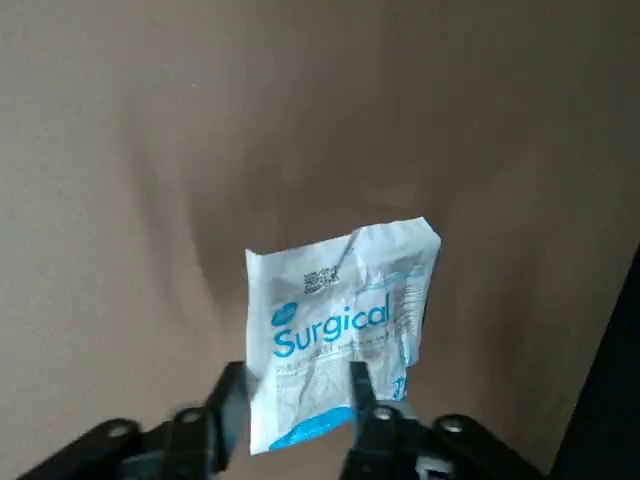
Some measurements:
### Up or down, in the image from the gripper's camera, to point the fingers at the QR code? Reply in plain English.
The gripper should go up.

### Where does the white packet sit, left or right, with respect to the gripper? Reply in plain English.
For the white packet, it's right.

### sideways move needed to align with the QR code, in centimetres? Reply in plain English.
Something like 0.9 cm to the right.

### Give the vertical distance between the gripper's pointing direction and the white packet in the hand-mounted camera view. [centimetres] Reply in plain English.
Roughly 2.4 cm up.

